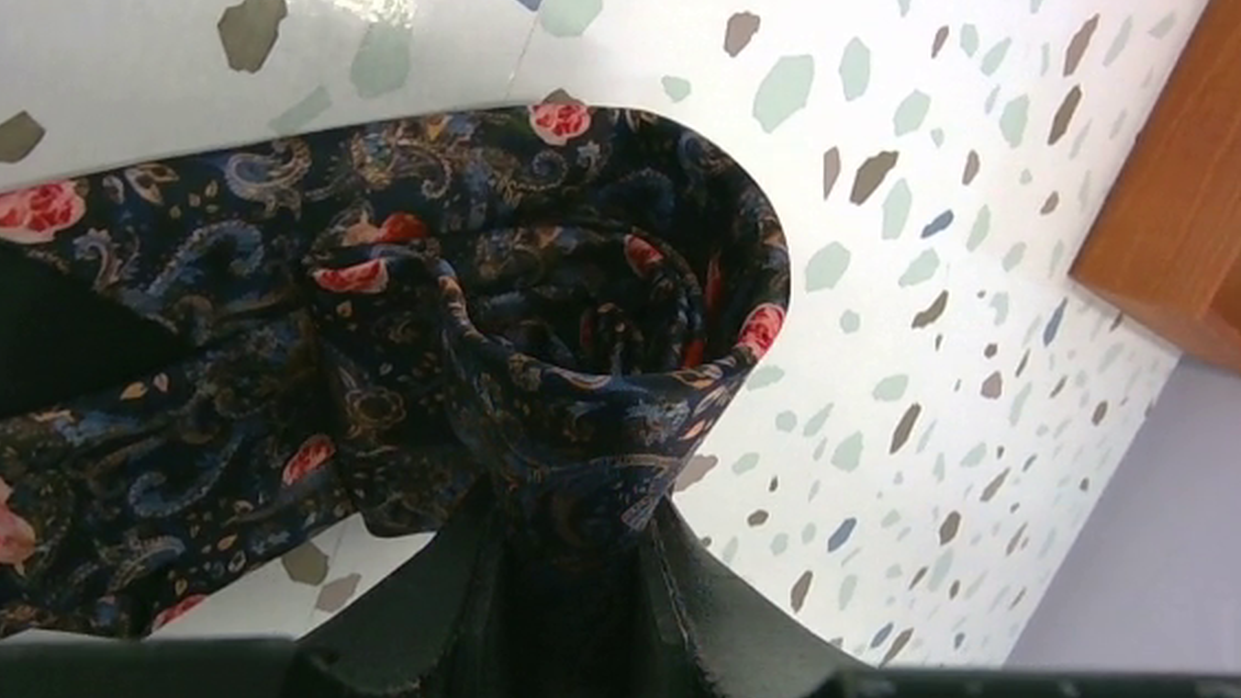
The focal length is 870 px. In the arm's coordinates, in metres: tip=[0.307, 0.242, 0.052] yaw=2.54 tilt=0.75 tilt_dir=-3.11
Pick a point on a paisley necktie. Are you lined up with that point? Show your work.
Paisley necktie: at (146, 372)
Spot straight below the gripper: (448, 408)
Offset right in the image ~ -0.056 m
Offset up in the image ~ 0.027 m
Image right, in the arm's axes = (cos(yaw), sin(yaw)) = (cos(2.54), sin(2.54)) = (-0.824, 0.566)
Image up, in the arm's axes = (-sin(yaw), cos(yaw)) = (-0.566, -0.824)
Move = offset right * image right + offset up * image up = -0.056 * (-0.824, 0.566) + 0.027 * (-0.566, -0.824) = (0.031, -0.054) m
Goal = tip + move = (0.307, 0.242) + (0.031, -0.054) = (0.338, 0.188) m
Length of the move = sqrt(0.031**2 + (-0.054)**2) = 0.062 m
Lined up (within 0.02 m)? 0.062 >= 0.02, so no
